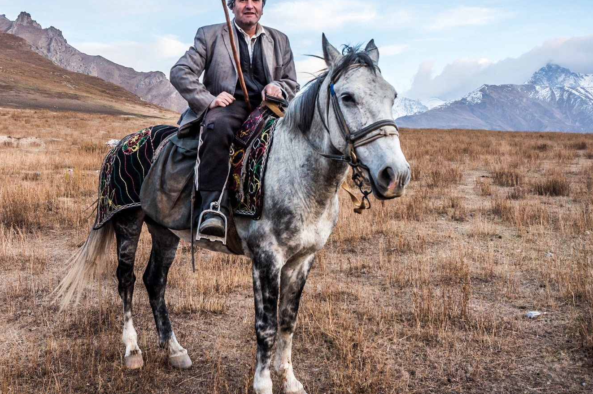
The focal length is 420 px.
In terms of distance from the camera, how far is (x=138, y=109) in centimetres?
7142

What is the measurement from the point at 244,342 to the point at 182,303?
3.56 feet

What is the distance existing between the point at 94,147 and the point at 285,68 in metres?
16.7

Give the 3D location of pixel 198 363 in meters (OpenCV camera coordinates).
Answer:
(-0.94, 1.57, 3.97)

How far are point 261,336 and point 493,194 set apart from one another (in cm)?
947

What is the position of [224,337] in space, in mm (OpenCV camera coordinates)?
(-781, 1460, 4417)

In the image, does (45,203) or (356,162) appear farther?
(45,203)

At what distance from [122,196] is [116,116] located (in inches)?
1806

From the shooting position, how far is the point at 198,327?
4586 mm

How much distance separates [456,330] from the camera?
4.58 meters

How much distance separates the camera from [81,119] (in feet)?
114

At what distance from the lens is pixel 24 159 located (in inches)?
542

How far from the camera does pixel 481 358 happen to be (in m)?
4.10

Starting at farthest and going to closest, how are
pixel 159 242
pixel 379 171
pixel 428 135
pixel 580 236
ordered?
1. pixel 428 135
2. pixel 580 236
3. pixel 159 242
4. pixel 379 171

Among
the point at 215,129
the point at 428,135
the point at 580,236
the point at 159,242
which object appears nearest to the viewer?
the point at 215,129

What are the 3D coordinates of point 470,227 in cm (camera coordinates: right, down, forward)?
(319, 53, 835)

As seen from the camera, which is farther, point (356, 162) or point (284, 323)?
point (284, 323)

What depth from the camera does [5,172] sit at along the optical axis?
38.2 feet

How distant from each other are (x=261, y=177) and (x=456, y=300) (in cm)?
317

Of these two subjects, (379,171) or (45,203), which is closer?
(379,171)

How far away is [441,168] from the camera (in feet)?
48.0

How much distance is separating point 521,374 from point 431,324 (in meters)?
0.90

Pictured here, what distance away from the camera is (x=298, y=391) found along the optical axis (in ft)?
11.2
